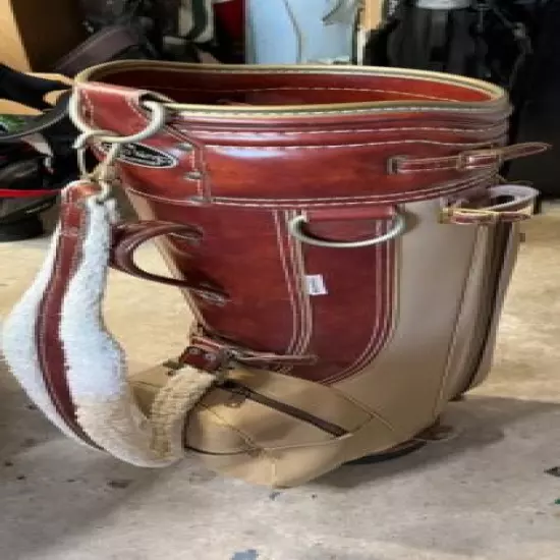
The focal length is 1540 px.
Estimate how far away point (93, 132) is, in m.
1.896
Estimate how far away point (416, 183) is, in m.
1.913
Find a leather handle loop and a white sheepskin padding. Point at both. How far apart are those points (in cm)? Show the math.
Leather handle loop: at (148, 233), depth ~ 191.1 cm
White sheepskin padding: at (109, 366), depth ~ 190.5 cm
Gap in the image plane ~ 17.1 cm
Depth gap = 191.1 - 190.5 = 0.6 cm
Straight-line distance = sqrt(gap in the image plane**2 + depth gap**2) = sqrt(17.1**2 + 0.6**2) = 17.1 cm
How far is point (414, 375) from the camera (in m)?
2.120
